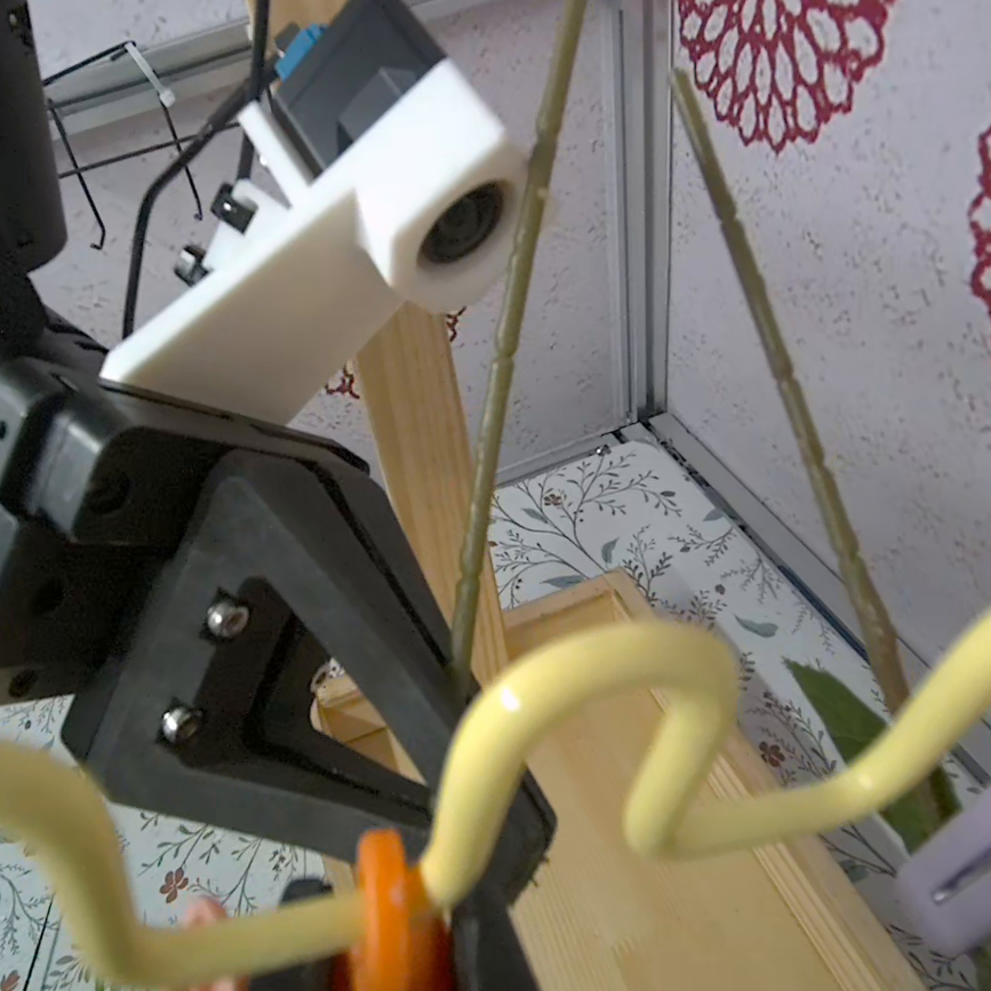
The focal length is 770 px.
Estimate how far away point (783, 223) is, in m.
0.511
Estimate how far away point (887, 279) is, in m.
0.441
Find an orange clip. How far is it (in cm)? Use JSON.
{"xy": [394, 970], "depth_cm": 7.7}
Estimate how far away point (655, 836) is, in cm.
8.2
